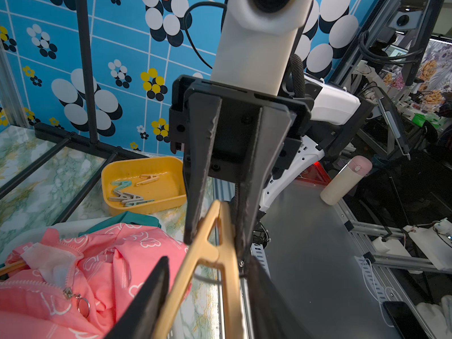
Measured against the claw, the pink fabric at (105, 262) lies left.
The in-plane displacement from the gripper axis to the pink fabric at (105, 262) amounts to 5 in left and 6 in down.
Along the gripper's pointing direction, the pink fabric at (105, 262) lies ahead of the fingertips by 4 in.
